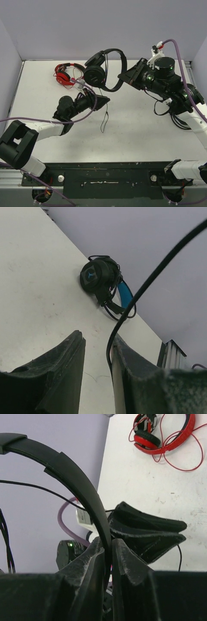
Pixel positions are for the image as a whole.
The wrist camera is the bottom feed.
**Which of these two is further from the camera: pixel <35, 544>, pixel <70, 460>?**
That's pixel <35, 544>.

**How far away does the black headphones seen at <38, 455> sit from the point where this was shot?**
It's roughly 9.5 cm from the lens.

**distance from camera to pixel <134, 560>?**
About 9.3 cm from the camera.

**Could you estimate how far pixel <173, 557> is from the camera?**
52.3 cm, roughly.

**What's the camera depth reading for pixel <0, 544>?**
It's 68.5 cm away.

**Tell me the distance from the camera to pixel <63, 439>.**
77.6 cm, roughly.

**I'd like the distance from the camera to pixel <18, 475>.**
Somewhere near 69.4 cm.

